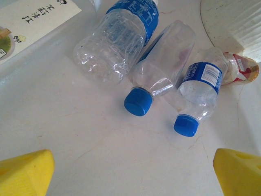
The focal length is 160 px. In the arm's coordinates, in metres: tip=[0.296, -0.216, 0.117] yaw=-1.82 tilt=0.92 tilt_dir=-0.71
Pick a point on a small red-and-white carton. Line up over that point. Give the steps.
Small red-and-white carton: at (242, 69)
Where the gripper would land: (87, 156)
Gap right in the image ≈ 0.253 m
Gap up in the image ≈ 0.145 m
Image right, in the arm's axes = (cos(yaw), sin(yaw)) = (cos(-1.82), sin(-1.82)) = (-0.247, -0.969)
Image up, in the arm's axes = (-sin(yaw), cos(yaw)) = (0.969, -0.247)
Move = gap right × image right + gap up × image up = 0.253 × (-0.247, -0.969) + 0.145 × (0.969, -0.247) = (0.078, -0.281) m
Target = tip + move = (0.296, -0.216) + (0.078, -0.281) = (0.374, -0.497) m
Distance to move = √(0.078² + (-0.281)²) = 0.292 m
Lined up before moving (within 0.02 m)? 0.292 ≥ 0.02, so no
